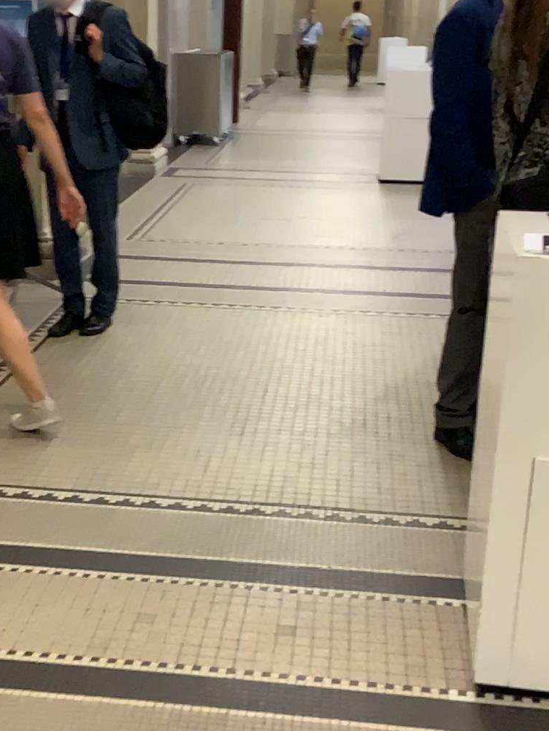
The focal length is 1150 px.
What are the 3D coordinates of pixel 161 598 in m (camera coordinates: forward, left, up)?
(2.95, 0.29, -0.60)

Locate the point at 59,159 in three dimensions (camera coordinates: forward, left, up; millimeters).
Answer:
(4229, 795, 760)

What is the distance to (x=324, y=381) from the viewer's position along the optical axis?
469 centimetres

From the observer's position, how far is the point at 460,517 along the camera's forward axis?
353 centimetres

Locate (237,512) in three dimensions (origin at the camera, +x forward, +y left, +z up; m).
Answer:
(3.52, 0.11, -0.45)

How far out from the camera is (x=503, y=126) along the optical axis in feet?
10.7

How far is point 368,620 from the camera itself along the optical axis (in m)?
2.89

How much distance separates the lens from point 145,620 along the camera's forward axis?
283 centimetres

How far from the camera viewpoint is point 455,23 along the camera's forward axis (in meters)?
3.82

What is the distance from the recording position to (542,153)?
3200mm

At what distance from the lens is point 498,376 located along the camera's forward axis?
2413 millimetres

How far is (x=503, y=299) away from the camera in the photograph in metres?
2.37
